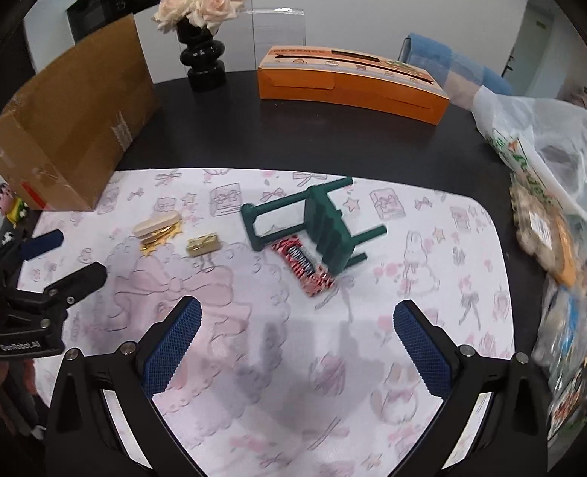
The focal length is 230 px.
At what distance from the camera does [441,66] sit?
0.426 metres

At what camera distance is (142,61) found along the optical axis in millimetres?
253

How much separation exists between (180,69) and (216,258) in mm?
1354

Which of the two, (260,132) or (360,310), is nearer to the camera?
(360,310)

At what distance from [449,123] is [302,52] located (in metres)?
0.324

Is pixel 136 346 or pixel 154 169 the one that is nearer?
pixel 136 346

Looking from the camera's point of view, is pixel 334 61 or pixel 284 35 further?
pixel 284 35

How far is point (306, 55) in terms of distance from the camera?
1.031 feet

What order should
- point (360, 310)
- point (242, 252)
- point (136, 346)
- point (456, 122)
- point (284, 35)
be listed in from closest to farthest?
point (136, 346)
point (360, 310)
point (242, 252)
point (456, 122)
point (284, 35)

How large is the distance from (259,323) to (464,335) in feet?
0.697

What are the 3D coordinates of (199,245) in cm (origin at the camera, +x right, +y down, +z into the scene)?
(-9.1, 0.7, 21.2)

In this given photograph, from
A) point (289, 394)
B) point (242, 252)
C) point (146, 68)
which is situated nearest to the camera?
point (289, 394)

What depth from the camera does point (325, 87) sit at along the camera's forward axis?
12.54 inches

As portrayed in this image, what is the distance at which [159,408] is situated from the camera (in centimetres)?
14.7

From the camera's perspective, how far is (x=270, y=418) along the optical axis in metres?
0.153

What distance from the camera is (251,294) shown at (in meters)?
0.204

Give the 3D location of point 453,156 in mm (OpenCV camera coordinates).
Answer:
(267, -135, 301)

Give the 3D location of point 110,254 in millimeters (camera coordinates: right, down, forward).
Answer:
(-222, 21, 217)

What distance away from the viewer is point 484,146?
12.97 inches

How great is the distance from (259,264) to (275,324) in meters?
0.059

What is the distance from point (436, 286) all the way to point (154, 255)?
0.302 m

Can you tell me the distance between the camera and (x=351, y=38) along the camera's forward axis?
2.557ft

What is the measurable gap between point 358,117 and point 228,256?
0.963 feet
